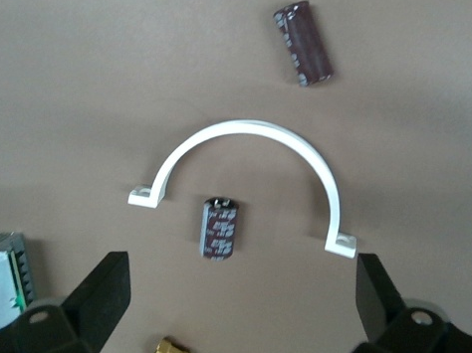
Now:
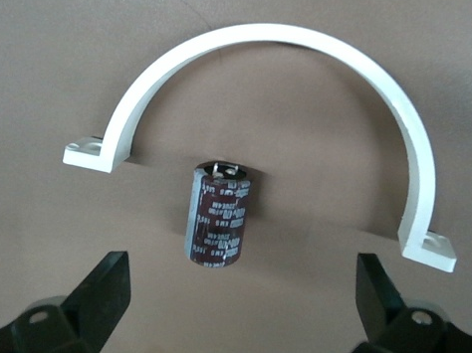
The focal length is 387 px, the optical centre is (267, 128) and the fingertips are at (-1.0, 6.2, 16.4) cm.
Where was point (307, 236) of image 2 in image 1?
[273, 239]
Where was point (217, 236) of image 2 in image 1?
[218, 241]
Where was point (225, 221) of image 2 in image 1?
[222, 232]
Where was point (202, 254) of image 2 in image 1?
[210, 252]
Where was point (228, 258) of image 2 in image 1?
[225, 254]
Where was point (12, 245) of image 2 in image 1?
[90, 254]
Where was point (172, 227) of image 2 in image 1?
[191, 238]
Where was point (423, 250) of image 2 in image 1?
[337, 245]
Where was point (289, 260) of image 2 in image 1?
[263, 254]
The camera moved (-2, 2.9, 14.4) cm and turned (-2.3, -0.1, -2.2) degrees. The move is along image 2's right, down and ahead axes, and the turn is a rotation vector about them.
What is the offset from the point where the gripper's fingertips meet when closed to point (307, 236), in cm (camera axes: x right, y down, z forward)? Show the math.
Match in image 1: (273, 239)
Lens distortion: small
With the camera's turn undone = (273, 239) rotated by (2.3, 0.1, 2.2) degrees = (270, 223)
Shift in x = 270 − 307 = -37 px
Pixels from centre = 270 − 267 = 3 px
Depth = (focal length × move right − pixels from centre × move ahead) / shift = (387 × (-2) − 3 × 14.4) / (-37) = (-774 − 43.2) / (-37) = -817.2 / (-37) = 22.1 cm
Right of the camera = (x − centre x) × depth / focal length = (307 − 267) × 22.1 / 387 = 2.3 cm
Down from the camera = (y − centre y) × depth / focal length = (236 − 128) × 22.1 / 387 = 6.2 cm
Offset = (right, down, depth) − fingertips = (2.3, 6.2, 22.1) − (-1.0, 6.2, 16.4) = (3.3, 0.0, 5.7) cm
Would closing now pinch that exact spot? no
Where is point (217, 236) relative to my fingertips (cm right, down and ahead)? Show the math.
Match in image 1: (218, 241)
Lens distortion: small, but the shift is too small to rely on once the turn is undone
Depth ≈ 18.6 cm
Right of the camera = (x − centre x) × depth / focal length = (217 − 267) × 18.6 / 387 = -2.4 cm
Down from the camera = (y − centre y) × depth / focal length = (236 − 128) × 18.6 / 387 = 5.2 cm
Offset = (right, down, depth) − fingertips = (-2.4, 5.2, 18.6) − (-1.0, 6.2, 16.4) = (-1.4, -1.0, 2.2) cm
Would closing now pinch that exact spot? no
